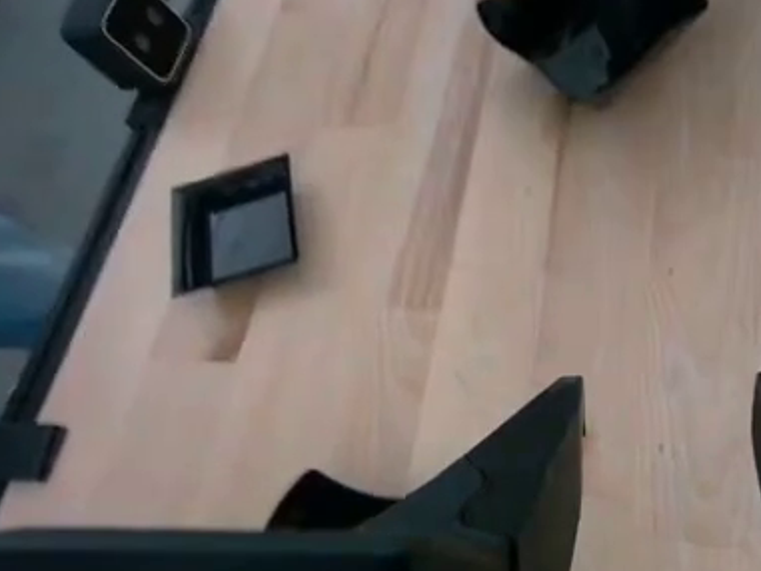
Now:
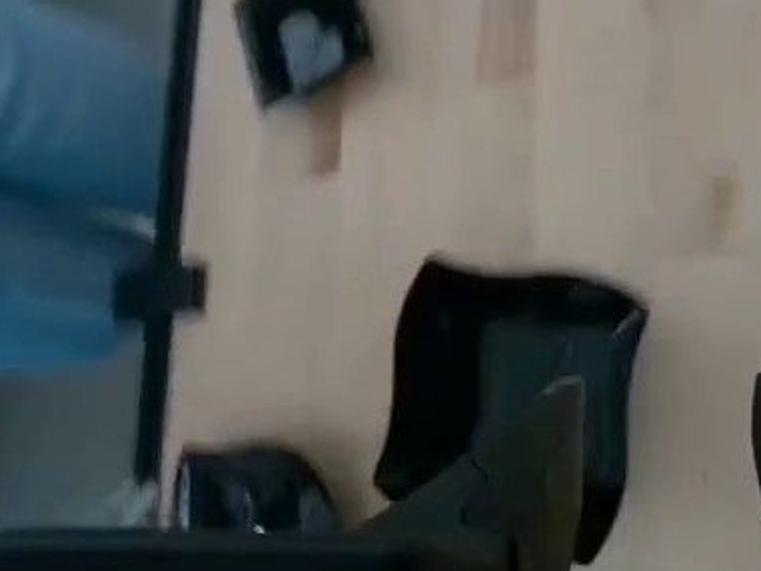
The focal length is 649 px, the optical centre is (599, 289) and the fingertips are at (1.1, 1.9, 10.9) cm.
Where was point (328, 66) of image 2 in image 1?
[250, 263]
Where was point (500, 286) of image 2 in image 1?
[373, 505]
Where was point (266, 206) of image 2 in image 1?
[150, 382]
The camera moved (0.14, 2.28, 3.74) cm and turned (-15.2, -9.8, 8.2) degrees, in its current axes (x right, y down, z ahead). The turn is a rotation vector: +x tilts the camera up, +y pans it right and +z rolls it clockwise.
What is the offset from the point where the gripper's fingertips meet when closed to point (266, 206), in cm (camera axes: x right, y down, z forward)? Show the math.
In image 1: (150, 382)
Lens distortion: small
Corrected for the turn = (150, 382) rotated by (15.2, 9.8, -8.2) degrees = (306, 258)
Parallax in y = 258 - 206 = 52 px
Pixels from centre = 258 - 289 = -31 px
Depth = (focal length × move down - pixels from centre × move ahead) / parallax = (649 × 2.28 - (-31) × 3.74) / 52 = (1479.72 - (-115.94)) / 52 = 1595.66 / 52 = 30.7 cm
Right of the camera = (x - centre x) × depth / focal length = (266 - 599) × 30.7 / 649 = -15.8 cm
Down from the camera = (y - centre y) × depth / focal length = (206 - 289) × 30.7 / 649 = -3.9 cm
Offset = (right, down, depth) - fingertips = (-15.8, -3.9, 30.7) - (1.1, 1.9, 10.9) = (-16.9, -5.8, 19.8) cm
Between the fingers? no
